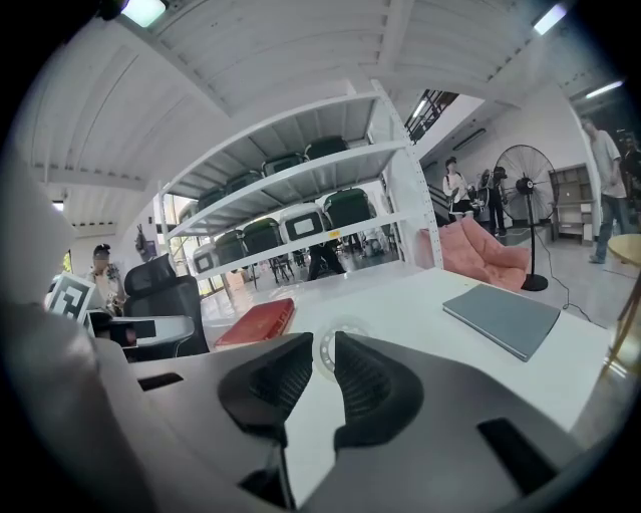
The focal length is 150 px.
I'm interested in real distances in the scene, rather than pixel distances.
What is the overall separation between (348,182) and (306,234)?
0.742m

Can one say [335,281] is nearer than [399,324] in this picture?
No

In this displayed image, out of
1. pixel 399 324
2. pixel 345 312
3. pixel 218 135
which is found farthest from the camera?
pixel 218 135

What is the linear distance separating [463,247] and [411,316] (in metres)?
1.411

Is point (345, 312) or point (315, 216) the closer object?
point (345, 312)

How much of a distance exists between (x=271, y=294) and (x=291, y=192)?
100.6 cm

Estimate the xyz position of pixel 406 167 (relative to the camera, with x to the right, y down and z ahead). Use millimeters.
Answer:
(764, -801, 1135)

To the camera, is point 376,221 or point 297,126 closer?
point 376,221

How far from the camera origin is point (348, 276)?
1.418m

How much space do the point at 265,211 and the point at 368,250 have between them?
3.217 meters

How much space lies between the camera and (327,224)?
40.47 inches

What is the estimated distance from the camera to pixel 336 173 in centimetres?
106.4

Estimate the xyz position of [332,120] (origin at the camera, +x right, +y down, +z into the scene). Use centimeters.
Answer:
(9.1, -107.9, 97.8)

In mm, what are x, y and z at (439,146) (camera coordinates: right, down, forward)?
(3137, -2947, 2869)

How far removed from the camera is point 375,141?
4.046 feet

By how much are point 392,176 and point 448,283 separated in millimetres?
1139

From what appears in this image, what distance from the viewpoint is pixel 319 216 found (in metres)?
1.010

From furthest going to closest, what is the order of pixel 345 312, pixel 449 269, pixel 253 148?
pixel 253 148 → pixel 449 269 → pixel 345 312

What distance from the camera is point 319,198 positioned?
1476 millimetres

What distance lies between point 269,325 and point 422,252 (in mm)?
1391

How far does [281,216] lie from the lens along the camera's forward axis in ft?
3.389

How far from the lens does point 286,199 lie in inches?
53.27

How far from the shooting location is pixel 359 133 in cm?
120.6
